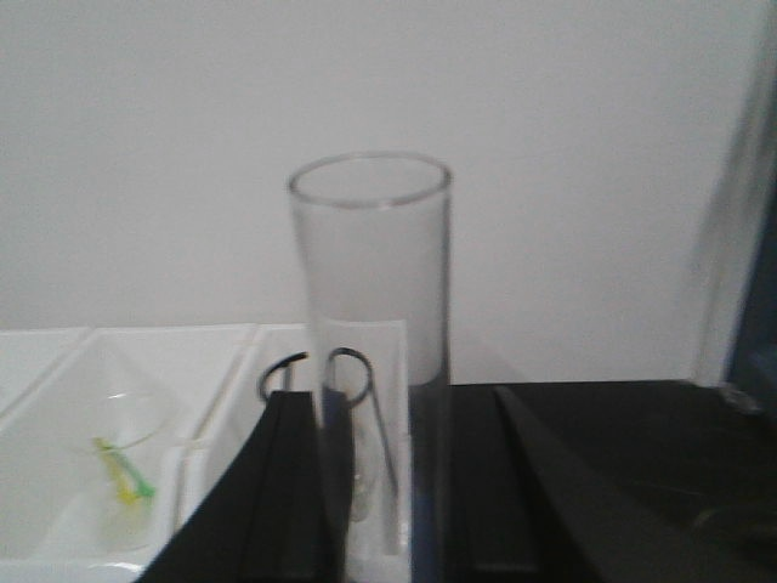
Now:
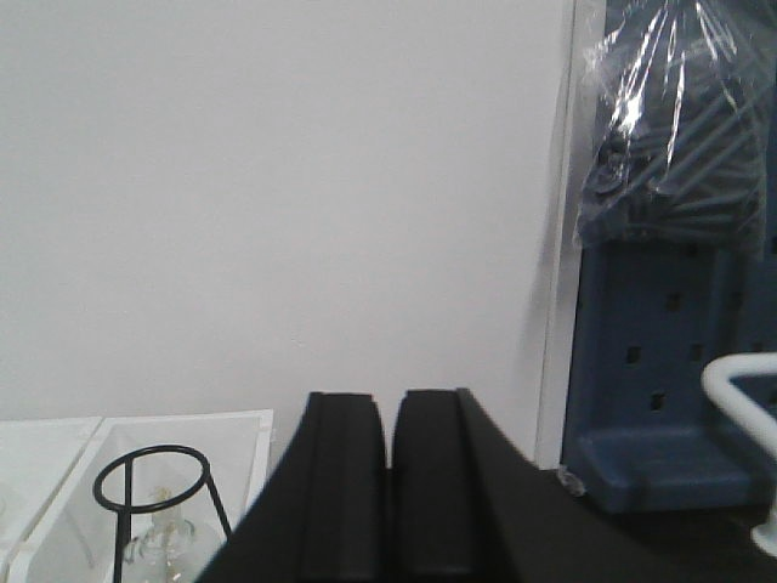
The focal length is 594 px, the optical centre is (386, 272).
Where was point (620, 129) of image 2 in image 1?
out of view
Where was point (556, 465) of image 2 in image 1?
[721, 383]
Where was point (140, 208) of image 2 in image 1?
[278, 108]
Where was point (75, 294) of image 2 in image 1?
[218, 201]
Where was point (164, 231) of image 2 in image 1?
[303, 132]
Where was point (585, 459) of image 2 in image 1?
[760, 378]
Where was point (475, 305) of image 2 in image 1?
[639, 208]
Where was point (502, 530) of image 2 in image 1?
on the gripper
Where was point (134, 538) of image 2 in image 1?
hidden
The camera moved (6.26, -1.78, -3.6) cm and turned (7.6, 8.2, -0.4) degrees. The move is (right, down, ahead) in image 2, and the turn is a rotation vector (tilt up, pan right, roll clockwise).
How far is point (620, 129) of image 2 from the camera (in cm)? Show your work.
Match in image 1: out of view, so can't triangulate
Depth by eye ≈ 52.8 cm
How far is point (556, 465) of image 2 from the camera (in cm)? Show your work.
Match in image 1: (721, 383)
Lens distortion: small
With the camera's turn undone = (721, 383) rotated by (-7.6, -8.2, 0.4) degrees = (624, 459)
Disparity in x = 624 - 556 = 68 px
Pixels from centre = 624 - 386 = 238 px
Depth = (focal length · move right - pixels from centre · move ahead) / disparity = (594 · 6.26 - 238 · (-3.6)) / 68 = (3718.44 - (-856.8)) / 68 = 4575.24 / 68 = 67.3 cm
